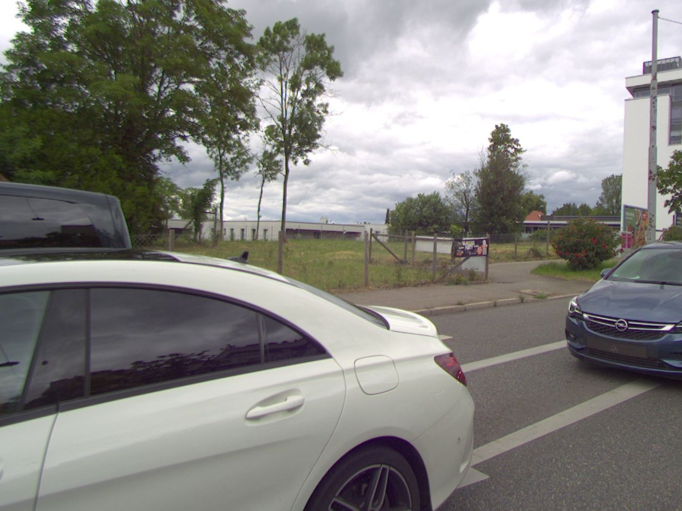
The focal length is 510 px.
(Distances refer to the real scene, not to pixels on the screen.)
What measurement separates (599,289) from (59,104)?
24.8 m

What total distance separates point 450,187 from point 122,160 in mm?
42374

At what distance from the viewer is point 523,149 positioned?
64.9 m

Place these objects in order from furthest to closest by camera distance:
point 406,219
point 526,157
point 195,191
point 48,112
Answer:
point 526,157 → point 406,219 → point 195,191 → point 48,112

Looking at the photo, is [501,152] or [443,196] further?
[443,196]

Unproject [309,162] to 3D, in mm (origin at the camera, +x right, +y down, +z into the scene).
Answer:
(-1940, -5823, 32824)

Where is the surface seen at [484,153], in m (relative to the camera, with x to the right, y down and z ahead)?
(17.47, -11.91, 59.45)

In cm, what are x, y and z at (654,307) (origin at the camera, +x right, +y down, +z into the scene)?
(316, 51, 485)

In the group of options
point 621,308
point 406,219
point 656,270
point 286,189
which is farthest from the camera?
point 406,219

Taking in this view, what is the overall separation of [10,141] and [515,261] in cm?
2143

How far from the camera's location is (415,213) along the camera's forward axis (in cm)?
5427

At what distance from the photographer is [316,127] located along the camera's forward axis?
32.2 meters

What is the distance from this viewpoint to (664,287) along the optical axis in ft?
17.1

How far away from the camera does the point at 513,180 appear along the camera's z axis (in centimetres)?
5784

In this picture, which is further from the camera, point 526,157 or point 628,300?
point 526,157

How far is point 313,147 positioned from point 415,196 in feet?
88.7

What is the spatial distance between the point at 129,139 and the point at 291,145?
32.2 ft

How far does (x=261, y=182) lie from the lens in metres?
41.1

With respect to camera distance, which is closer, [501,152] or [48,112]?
[48,112]

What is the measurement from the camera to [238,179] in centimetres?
4017

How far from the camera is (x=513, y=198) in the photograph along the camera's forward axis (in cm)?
5802

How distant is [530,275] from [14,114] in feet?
71.6

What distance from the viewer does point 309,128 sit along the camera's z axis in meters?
32.8
